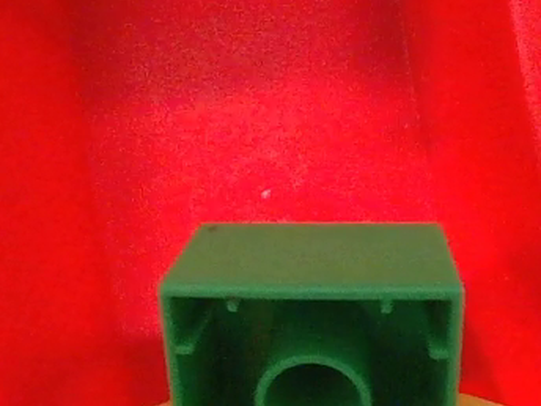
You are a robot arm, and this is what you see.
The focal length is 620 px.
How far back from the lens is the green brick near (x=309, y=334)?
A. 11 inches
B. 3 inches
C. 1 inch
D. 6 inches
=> B. 3 inches
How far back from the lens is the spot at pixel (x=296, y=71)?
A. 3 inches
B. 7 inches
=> B. 7 inches
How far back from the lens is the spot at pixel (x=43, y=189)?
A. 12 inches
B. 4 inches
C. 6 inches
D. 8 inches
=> C. 6 inches
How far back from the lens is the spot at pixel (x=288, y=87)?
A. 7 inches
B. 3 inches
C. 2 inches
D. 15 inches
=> A. 7 inches
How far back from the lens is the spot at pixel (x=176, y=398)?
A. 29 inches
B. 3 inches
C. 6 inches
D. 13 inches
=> B. 3 inches
